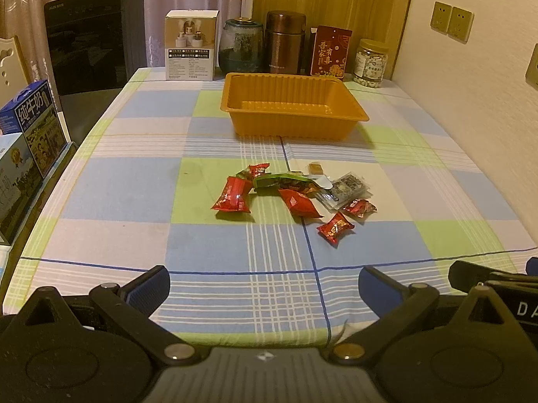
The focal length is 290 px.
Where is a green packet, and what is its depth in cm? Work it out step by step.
Position in the image: (269, 179)
Edge pixels: (253, 181), (305, 176)
Size in the image = sqrt((305 - 253)**2 + (181 - 176)**2) = 52 px
Actual size ~ 7.3 cm
Distance = focal length * actual size / size in the image = 290 * 7.3 / 52 = 40.7 cm
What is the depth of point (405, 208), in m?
0.42
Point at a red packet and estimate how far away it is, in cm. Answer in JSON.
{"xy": [338, 224], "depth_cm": 36.3}
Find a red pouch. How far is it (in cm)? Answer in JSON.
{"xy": [236, 189], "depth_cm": 38.1}
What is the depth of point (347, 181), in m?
0.42
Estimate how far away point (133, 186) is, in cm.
40.5
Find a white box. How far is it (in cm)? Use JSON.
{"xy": [189, 30], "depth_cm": 62.8}
